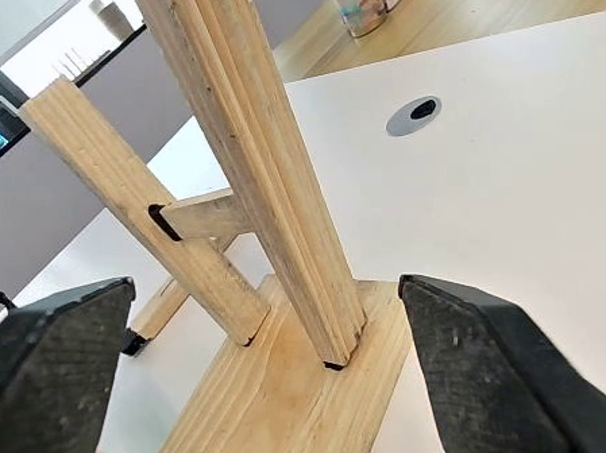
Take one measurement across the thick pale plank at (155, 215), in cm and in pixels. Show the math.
Physical size ≈ 21.0 cm
Edge pixels: (40, 93), (259, 324)
Size in the image = sqrt((259 - 40)^2 + (324 - 93)^2) = 318 px
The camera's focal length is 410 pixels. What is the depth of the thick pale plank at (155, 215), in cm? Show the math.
Depth = focal length * physical size / size in the image = 410 * 21.0 / 318 = 27.1 cm
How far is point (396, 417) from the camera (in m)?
0.213
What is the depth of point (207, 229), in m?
0.249
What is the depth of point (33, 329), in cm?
6.6
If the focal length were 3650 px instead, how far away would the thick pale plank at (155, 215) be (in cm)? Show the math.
Depth = focal length * physical size / size in the image = 3650 * 21.0 / 318 = 241.0 cm
